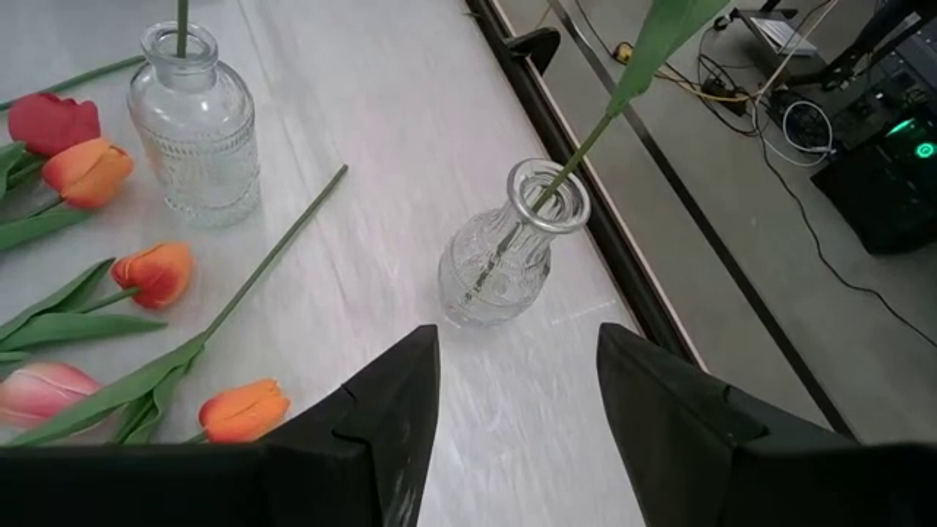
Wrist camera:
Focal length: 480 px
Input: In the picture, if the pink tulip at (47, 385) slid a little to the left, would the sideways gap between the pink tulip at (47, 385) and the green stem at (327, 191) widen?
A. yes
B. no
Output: A
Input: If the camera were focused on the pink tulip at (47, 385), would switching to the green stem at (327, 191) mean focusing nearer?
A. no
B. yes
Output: A
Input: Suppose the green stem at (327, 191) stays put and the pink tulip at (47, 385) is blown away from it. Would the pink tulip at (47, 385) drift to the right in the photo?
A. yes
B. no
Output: B
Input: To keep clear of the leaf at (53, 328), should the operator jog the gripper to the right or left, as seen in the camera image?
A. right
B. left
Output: A
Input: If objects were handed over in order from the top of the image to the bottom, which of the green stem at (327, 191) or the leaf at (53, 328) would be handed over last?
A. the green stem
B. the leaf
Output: B
